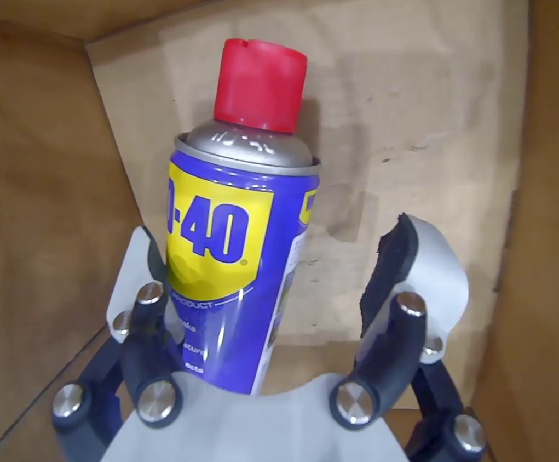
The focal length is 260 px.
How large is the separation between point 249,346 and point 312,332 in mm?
94

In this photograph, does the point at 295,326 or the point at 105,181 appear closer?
the point at 105,181

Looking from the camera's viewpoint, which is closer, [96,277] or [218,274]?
[218,274]

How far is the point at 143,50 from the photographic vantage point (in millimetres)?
126

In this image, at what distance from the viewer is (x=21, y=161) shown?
97 mm

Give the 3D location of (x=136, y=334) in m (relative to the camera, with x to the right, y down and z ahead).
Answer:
(-0.042, 0.030, 0.074)

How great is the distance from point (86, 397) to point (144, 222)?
0.396 ft

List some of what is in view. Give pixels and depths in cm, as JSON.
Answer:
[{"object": "blue spray can", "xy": [232, 249], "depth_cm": 9.4}]

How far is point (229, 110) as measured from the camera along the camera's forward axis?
8.6 centimetres

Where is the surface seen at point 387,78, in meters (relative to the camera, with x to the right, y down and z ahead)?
(0.051, -0.072, 0.120)

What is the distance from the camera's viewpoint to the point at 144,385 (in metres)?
0.06

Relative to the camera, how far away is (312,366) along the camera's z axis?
0.671 ft

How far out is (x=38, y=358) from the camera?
0.10 m

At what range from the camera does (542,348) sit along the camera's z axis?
0.13m

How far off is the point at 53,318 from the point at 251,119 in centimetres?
11.8

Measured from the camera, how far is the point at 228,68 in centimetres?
8.3

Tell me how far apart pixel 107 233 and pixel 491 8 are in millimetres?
217

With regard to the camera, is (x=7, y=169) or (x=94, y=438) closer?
(x=94, y=438)
